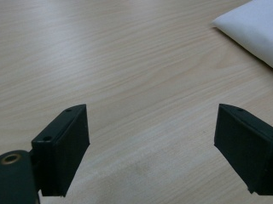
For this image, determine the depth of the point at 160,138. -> Roughly 0.157 m
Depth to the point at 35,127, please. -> Roughly 0.161 m
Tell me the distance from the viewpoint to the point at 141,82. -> Roughly 0.196 m
